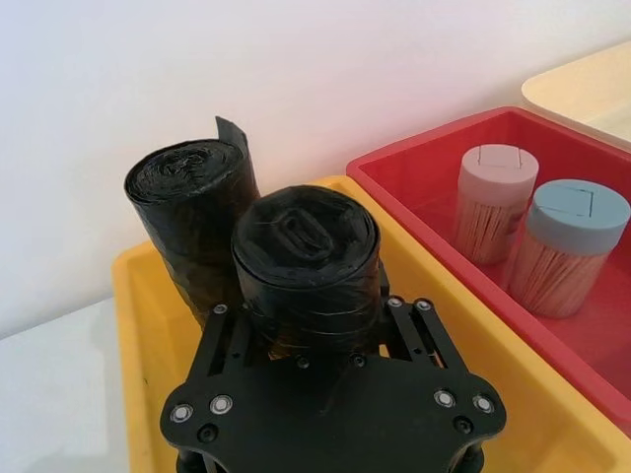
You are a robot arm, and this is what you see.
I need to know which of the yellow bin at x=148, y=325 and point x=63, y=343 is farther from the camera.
point x=63, y=343
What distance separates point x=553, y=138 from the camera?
roughly 33.8 cm
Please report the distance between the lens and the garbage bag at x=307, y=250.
roughly 12.1 cm
